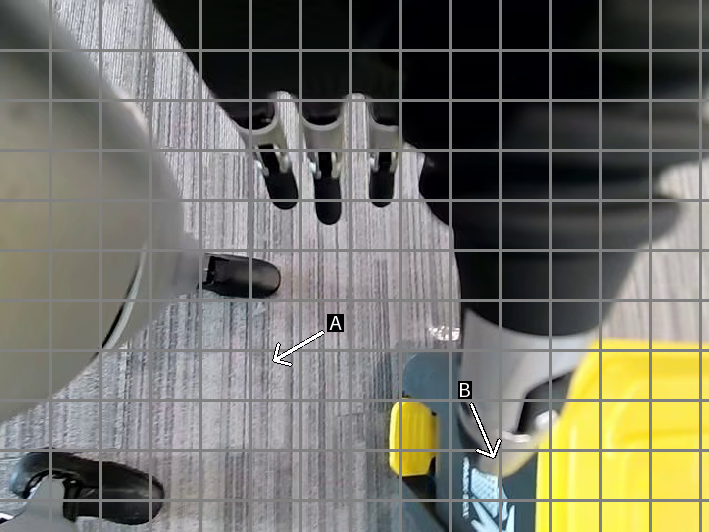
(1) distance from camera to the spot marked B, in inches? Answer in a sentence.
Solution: It's roughly 4.6 inches from the lens.
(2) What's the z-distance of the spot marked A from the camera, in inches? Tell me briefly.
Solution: Maybe 22.3 inches.
